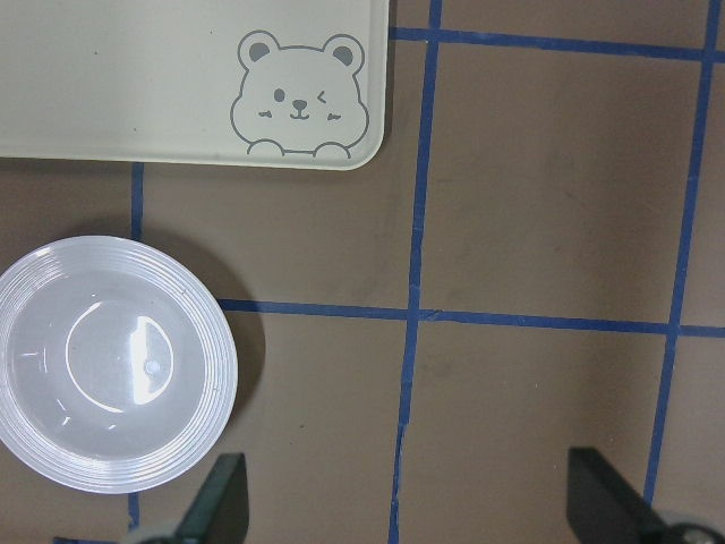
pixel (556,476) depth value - 49.7 cm
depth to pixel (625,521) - 11.3 cm
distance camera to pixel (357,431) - 48.7 cm
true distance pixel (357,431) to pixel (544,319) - 19.9 cm
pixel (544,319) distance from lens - 47.5 cm
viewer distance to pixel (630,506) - 11.4 cm
